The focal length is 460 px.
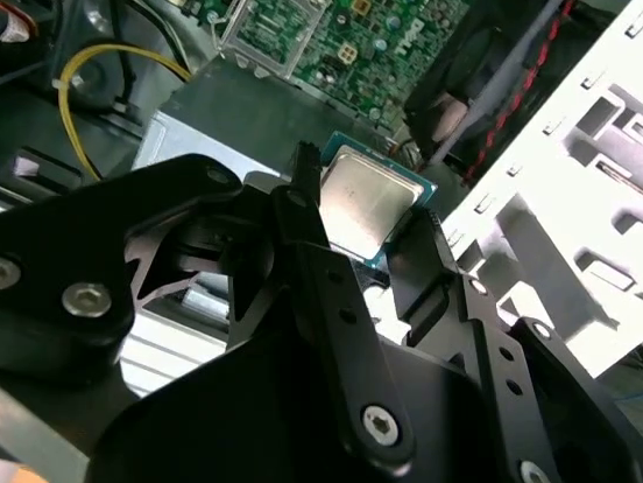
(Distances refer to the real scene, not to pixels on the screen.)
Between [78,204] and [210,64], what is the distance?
0.752ft

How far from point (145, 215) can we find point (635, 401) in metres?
2.250

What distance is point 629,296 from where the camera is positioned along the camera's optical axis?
0.452 m

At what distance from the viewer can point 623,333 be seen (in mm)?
483

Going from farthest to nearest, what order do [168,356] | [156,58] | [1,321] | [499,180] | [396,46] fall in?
[396,46]
[156,58]
[168,356]
[499,180]
[1,321]

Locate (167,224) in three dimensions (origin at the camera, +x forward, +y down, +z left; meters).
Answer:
(0.091, -0.003, 0.030)

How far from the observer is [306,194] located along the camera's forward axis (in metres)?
0.116

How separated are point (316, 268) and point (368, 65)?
0.275 m

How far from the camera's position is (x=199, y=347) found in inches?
10.40

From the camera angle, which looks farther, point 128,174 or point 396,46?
point 396,46

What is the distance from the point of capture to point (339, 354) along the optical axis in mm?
71

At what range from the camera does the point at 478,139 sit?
0.206 meters

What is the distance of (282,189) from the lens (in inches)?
4.45

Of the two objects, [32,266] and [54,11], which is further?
[54,11]

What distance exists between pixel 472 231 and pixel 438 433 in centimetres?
15.5

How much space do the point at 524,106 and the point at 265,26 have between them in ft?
0.646

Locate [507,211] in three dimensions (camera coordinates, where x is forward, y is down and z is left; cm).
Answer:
(39.9, -2.6, -16.2)

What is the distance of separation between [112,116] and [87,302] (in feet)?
1.119

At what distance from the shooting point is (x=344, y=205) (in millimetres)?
148

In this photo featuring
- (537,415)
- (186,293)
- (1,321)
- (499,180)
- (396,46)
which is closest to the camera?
(1,321)

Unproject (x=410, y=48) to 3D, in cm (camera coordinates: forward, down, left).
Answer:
(31.9, -13.6, -6.3)

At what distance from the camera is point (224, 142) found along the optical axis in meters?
0.214

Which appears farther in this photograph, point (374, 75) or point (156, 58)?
point (374, 75)
